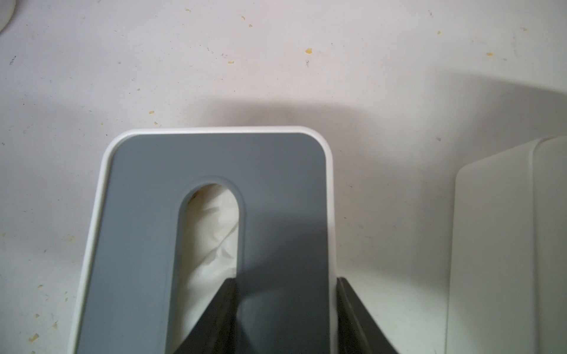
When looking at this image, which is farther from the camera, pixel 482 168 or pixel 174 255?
pixel 482 168

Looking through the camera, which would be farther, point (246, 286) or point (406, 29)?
point (406, 29)

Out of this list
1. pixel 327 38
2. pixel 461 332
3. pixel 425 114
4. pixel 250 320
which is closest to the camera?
pixel 250 320

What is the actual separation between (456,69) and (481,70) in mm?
26

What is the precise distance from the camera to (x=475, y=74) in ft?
0.677

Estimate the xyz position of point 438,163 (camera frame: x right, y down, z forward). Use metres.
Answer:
(0.144, -0.010, 0.185)

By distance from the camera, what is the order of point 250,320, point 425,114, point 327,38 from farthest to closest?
point 327,38, point 425,114, point 250,320

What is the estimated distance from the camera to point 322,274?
87 mm

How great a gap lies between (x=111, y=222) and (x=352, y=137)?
187mm

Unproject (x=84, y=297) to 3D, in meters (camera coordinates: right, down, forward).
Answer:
(-0.092, 0.053, 0.091)

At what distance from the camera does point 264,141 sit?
9.9cm

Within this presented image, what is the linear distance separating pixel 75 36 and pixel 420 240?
0.416 metres

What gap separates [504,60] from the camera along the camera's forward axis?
0.210m

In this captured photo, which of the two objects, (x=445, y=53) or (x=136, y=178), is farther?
(x=445, y=53)

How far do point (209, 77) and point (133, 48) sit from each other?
96mm

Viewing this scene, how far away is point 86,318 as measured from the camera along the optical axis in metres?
0.090

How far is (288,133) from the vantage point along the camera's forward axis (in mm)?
100

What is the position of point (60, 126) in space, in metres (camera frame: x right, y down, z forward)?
(-0.229, -0.047, 0.202)

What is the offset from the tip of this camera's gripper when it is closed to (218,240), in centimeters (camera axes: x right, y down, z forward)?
(-3.4, -2.0, 0.5)

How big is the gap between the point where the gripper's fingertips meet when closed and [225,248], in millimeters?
34

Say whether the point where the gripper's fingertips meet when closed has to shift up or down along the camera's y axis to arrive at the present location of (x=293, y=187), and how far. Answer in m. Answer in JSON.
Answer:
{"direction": "up", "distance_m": 0.045}

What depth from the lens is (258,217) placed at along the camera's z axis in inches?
3.67

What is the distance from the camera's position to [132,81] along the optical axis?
21.3cm

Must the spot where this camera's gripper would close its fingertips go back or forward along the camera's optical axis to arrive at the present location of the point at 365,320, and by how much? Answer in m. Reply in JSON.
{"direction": "back", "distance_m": 0.027}

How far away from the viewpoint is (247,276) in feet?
0.287

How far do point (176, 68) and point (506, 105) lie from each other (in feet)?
1.120

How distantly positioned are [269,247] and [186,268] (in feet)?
0.144
